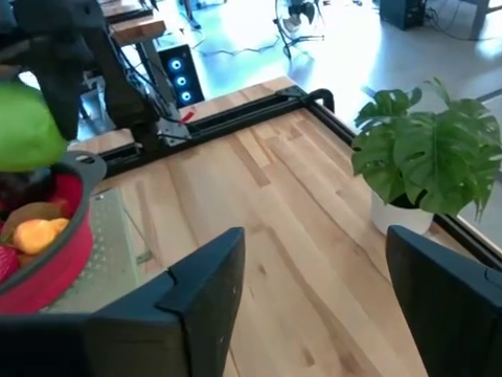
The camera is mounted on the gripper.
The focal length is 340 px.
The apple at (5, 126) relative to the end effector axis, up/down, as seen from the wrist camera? up: 0.8 centimeters
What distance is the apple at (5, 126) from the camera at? 25.8 centimeters
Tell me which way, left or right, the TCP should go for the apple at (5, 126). left
